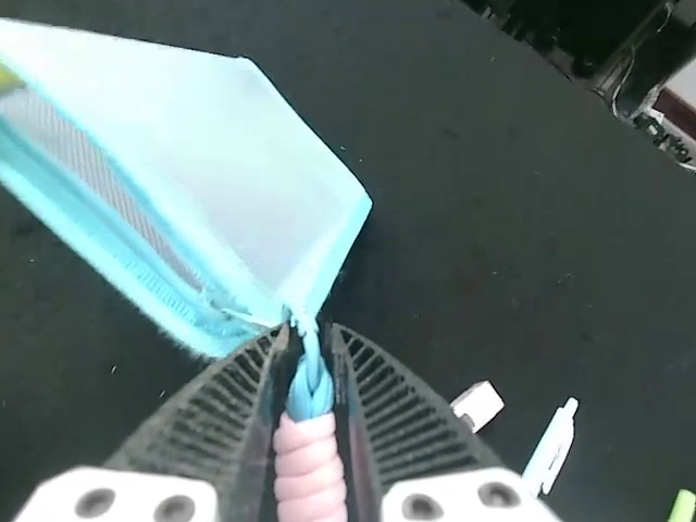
How far back from the lens is the white cap @ (477, 406) in m? Round it. Reply in plain English.
Answer: Its depth is about 0.28 m.
Estimate the camera's range to pixel (514, 108). (in m) Round it. Reply in plain English.
Answer: 0.40 m, roughly.
How far is pixel (599, 381) from me, looking through this camera in m? Round it. Reply in plain English.
Answer: About 0.32 m.
Distance from the white cap @ (477, 406) to pixel (608, 331) in m? Round it. Reply in plain English.
Answer: It's about 0.12 m.
How far away does pixel (587, 134) sit from the point where this was shot in m? Round it. Reply in plain English.
Answer: It's 0.41 m away.
